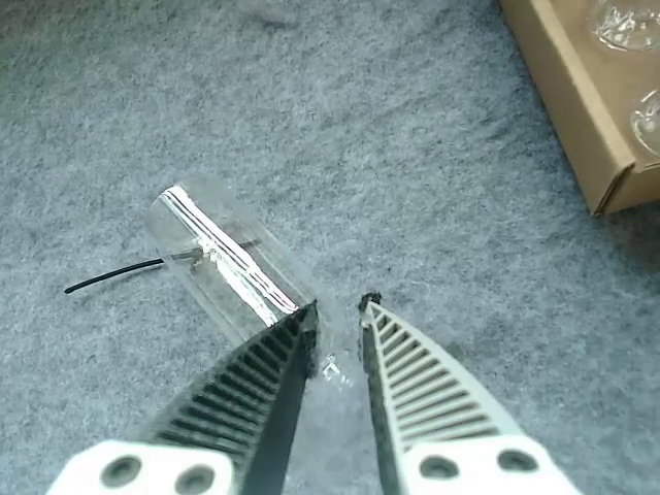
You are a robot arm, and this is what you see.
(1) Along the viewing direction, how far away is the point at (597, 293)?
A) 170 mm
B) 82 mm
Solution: A
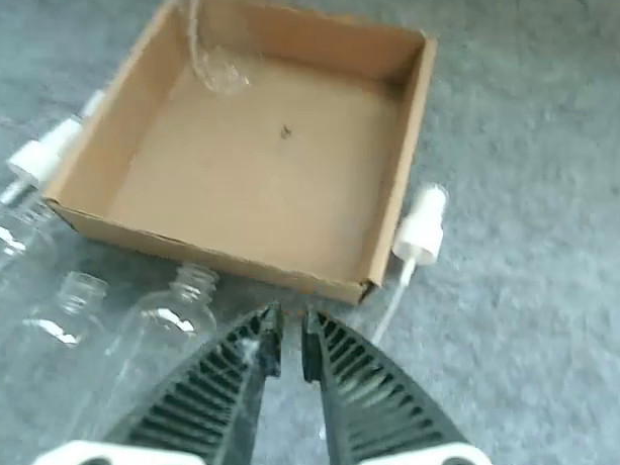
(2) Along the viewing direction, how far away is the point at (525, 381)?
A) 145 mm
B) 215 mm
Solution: B
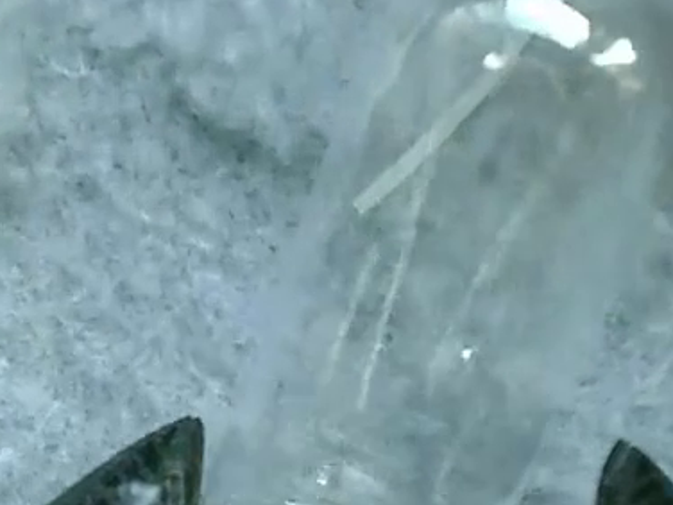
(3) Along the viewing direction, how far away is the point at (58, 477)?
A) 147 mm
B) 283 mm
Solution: A
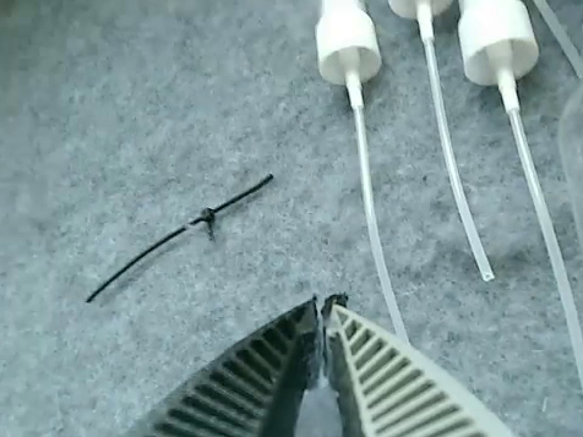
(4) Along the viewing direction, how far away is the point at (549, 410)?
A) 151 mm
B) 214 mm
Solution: A
